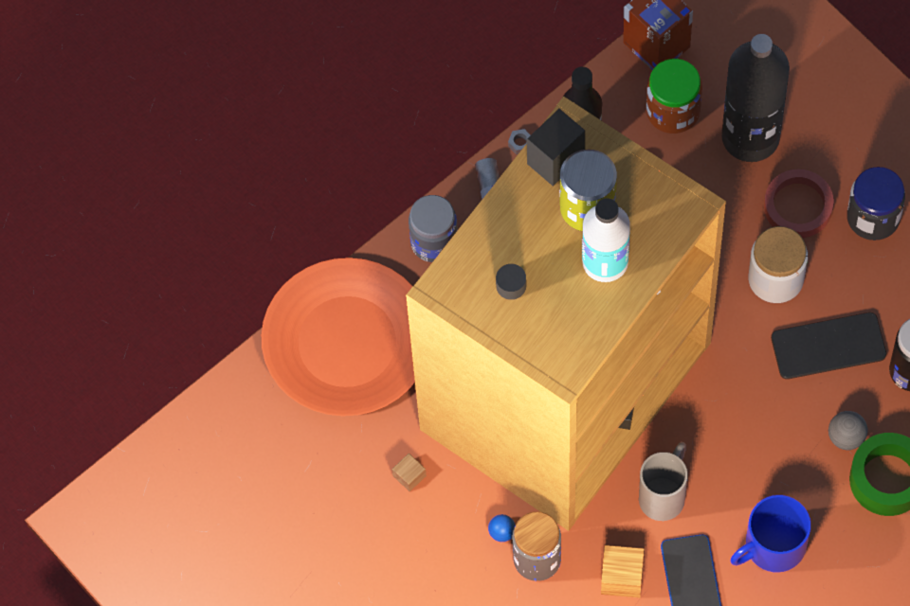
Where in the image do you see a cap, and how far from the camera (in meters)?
(511, 281), 4.770 meters

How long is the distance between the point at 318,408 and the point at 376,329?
0.16 m

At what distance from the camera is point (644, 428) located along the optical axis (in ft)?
17.24

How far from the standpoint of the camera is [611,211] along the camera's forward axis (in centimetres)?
464.9

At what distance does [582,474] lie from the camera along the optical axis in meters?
5.23

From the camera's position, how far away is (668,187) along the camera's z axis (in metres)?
4.85

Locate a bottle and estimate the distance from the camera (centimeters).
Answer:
[755,99], 522.4 centimeters

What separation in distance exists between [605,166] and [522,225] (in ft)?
0.52

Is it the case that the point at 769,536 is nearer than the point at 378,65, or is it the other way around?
the point at 769,536

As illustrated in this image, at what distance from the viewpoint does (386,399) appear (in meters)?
5.27

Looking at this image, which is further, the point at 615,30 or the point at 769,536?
the point at 615,30

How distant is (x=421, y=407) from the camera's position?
517.9 cm

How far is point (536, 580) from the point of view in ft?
16.98

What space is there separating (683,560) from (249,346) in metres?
0.71

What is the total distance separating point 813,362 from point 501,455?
0.51 metres

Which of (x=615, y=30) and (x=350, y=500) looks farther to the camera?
(x=615, y=30)

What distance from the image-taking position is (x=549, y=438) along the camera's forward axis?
193.35 inches

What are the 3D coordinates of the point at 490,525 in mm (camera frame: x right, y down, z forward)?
(51, 319, 5184)

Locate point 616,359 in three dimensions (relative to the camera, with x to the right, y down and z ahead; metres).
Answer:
(0.220, 0.077, 4.935)
